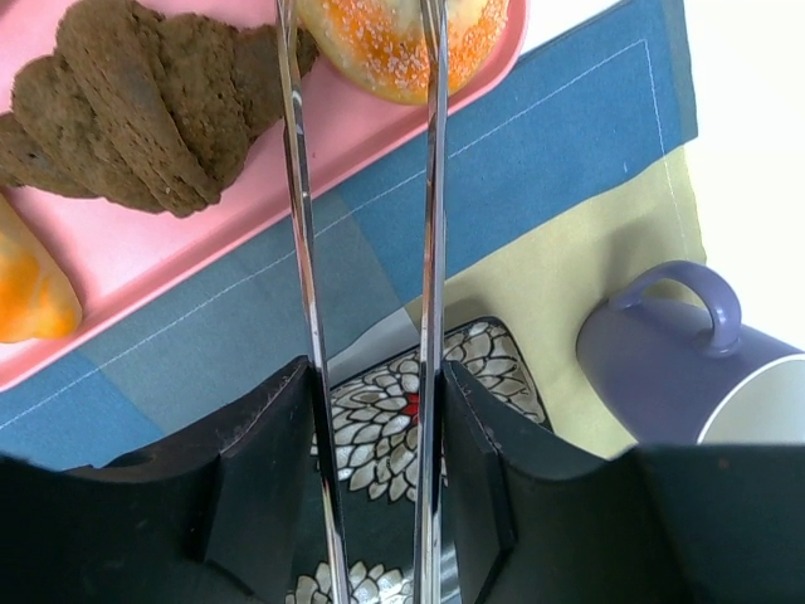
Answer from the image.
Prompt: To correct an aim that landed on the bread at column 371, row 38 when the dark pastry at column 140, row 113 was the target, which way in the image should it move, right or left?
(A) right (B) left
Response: B

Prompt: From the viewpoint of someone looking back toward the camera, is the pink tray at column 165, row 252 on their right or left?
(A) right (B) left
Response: A

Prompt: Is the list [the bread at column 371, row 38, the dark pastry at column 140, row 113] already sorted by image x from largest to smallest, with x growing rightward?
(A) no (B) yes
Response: B

